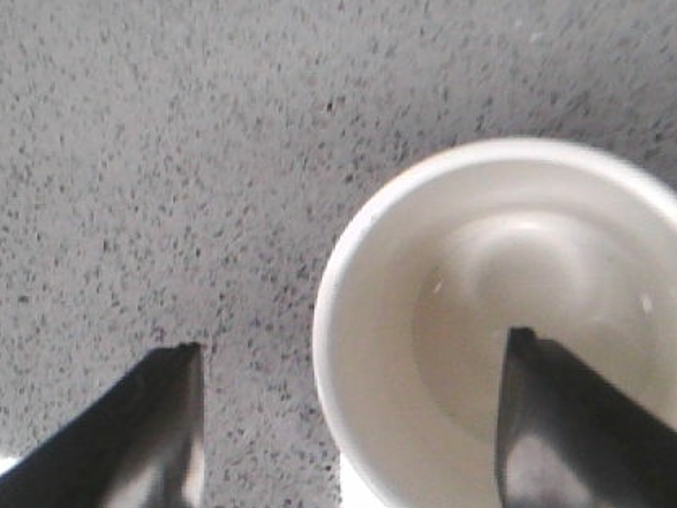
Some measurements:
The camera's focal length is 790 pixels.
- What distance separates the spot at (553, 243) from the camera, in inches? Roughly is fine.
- About 10in
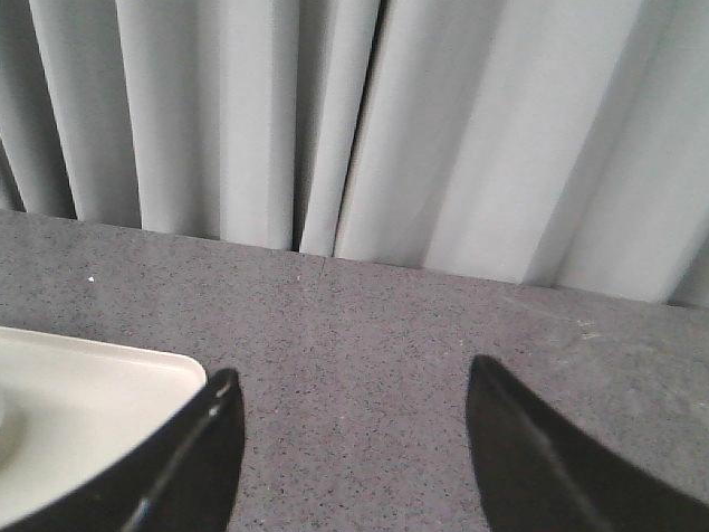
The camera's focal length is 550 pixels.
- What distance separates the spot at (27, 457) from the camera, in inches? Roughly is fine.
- About 17in
